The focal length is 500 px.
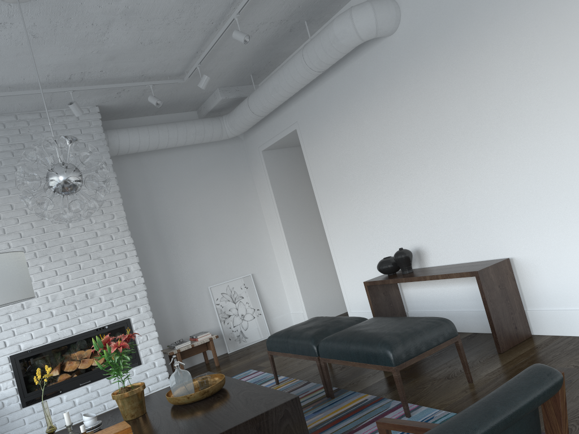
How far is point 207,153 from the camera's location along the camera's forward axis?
6820 mm

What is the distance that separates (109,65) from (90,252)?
1948 millimetres

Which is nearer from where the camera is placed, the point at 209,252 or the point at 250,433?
the point at 250,433

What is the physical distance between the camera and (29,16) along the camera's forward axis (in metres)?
3.56

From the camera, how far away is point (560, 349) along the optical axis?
339 cm

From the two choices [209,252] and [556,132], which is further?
[209,252]

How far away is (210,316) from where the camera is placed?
6.45 meters

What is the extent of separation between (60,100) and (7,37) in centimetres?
149

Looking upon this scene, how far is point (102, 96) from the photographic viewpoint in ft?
17.8

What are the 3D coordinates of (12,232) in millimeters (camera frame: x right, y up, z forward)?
(-2759, -155, 4998)

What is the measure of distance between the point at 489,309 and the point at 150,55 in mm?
3692

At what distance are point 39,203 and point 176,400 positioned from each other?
1428 mm

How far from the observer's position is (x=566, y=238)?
347 cm

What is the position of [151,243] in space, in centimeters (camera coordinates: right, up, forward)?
(-172, -33, 624)

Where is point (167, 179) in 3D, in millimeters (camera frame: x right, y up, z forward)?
(-1582, 479, 6481)

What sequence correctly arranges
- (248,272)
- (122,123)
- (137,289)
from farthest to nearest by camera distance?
(248,272)
(122,123)
(137,289)

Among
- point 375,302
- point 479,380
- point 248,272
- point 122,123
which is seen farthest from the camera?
point 248,272

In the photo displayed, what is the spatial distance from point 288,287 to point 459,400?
4054 mm

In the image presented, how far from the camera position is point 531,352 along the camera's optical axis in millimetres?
3473

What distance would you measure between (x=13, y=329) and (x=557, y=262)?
4.83 meters

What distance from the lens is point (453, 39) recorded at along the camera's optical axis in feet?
12.8

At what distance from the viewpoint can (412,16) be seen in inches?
165

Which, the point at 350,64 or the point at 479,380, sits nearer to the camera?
the point at 479,380
